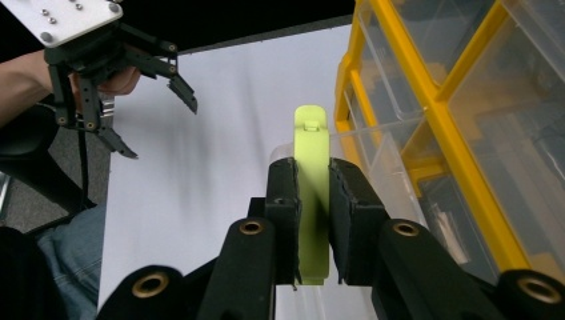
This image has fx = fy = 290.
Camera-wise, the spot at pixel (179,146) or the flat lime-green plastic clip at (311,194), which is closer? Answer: The flat lime-green plastic clip at (311,194)
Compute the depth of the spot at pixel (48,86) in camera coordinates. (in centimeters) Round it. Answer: Around 32 centimetres
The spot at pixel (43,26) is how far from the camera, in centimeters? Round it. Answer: Around 22 centimetres
